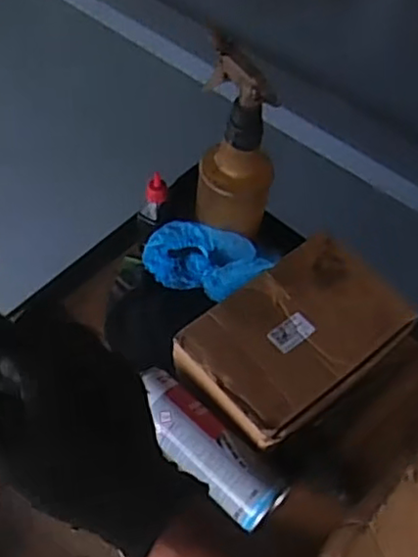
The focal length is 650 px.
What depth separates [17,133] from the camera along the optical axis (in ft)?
8.552

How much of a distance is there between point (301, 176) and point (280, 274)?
1552mm

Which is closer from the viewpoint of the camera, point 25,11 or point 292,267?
point 292,267

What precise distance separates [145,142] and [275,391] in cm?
207.4

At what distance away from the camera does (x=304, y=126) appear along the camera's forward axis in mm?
2167

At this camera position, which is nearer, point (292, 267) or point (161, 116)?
point (292, 267)

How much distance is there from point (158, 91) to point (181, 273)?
182.0cm

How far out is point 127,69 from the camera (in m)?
2.466

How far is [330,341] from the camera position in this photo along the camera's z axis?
2.371 feet

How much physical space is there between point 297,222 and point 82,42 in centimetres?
103.1

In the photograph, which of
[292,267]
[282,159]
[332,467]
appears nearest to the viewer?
[332,467]

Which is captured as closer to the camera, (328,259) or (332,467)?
(332,467)

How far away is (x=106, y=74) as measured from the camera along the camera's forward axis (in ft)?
8.173

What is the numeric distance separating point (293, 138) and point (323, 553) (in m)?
1.728

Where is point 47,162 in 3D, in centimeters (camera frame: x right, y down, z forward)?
(-67.2, -47.9, 268.6)

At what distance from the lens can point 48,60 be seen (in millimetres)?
2424

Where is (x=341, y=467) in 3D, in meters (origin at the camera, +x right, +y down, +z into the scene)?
(0.141, 0.201, 0.685)

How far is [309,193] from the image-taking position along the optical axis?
2.270 meters

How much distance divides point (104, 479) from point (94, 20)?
7.380 ft

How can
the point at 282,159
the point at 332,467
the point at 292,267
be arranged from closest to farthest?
the point at 332,467 < the point at 292,267 < the point at 282,159

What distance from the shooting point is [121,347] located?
0.791 metres

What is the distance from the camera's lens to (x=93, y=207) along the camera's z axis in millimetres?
2742

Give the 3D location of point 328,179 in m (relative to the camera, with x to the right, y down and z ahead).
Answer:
(0.397, -0.328, 2.191)
